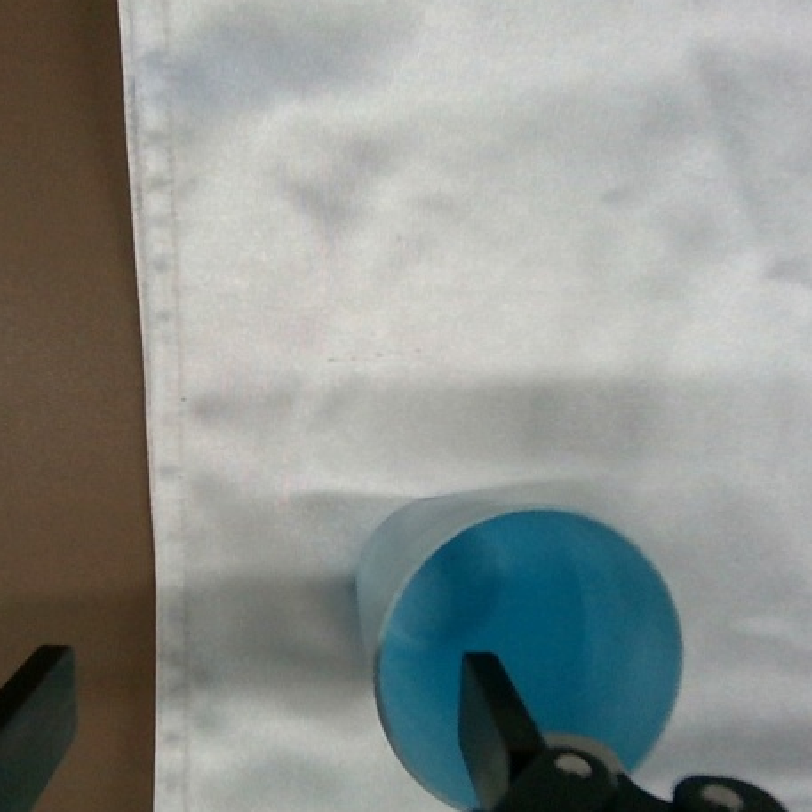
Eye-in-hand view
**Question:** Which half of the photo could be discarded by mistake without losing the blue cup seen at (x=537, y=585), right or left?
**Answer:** left

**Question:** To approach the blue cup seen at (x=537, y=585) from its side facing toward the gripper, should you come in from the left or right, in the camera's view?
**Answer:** left

